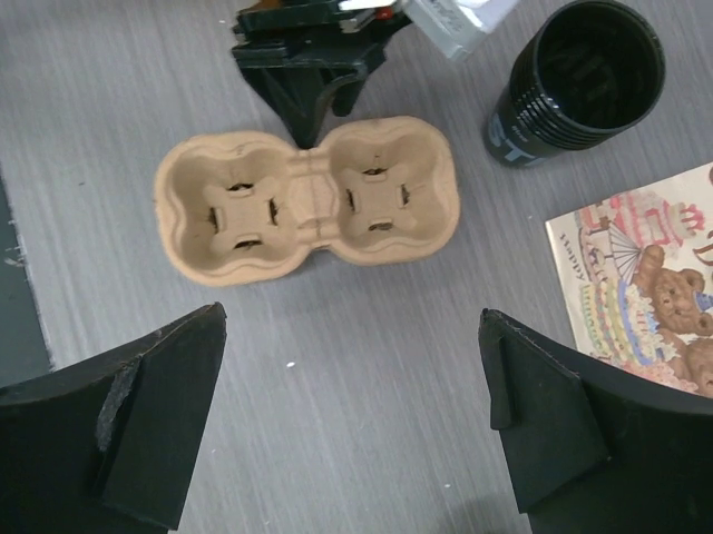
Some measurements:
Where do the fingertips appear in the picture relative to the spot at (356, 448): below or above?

above

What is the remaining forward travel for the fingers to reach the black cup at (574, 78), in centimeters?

25.3 cm

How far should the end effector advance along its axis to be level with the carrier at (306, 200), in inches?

6.0 in

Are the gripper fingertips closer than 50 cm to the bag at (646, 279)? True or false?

true

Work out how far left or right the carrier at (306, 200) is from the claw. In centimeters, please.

left by 3.4 cm

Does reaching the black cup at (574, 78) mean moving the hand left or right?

right

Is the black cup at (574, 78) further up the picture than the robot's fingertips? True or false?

true

